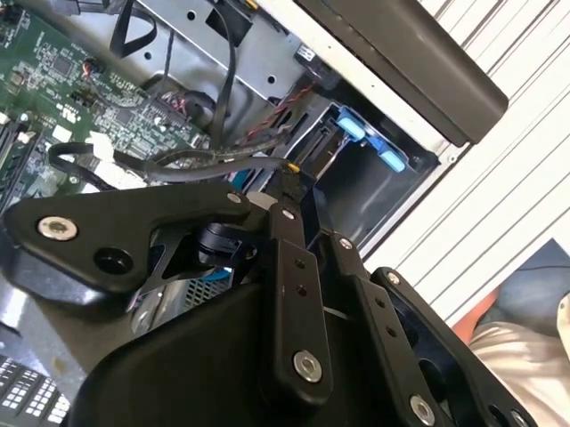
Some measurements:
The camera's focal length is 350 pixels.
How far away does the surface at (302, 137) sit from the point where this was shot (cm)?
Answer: 19.9 centimeters or so.
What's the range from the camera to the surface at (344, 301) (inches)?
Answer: 3.9 inches, roughly.
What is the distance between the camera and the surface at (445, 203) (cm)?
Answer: I'd say 39.8 centimeters.
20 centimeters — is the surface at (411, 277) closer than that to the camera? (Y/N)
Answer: N
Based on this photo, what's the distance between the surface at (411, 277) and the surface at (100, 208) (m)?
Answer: Looks like 0.418 meters.
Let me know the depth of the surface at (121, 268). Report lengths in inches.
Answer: I'd estimate 2.8 inches.
